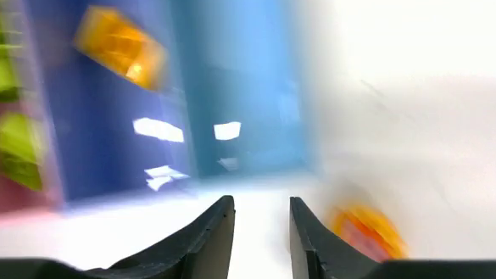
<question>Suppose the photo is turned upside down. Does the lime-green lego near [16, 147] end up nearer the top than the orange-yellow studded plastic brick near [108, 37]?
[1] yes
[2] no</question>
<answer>1</answer>
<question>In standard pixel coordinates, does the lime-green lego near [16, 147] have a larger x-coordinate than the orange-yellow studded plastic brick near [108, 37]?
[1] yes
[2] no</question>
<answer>2</answer>
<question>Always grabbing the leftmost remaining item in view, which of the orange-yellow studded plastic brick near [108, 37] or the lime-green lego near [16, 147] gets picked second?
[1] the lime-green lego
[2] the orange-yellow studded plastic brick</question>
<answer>2</answer>
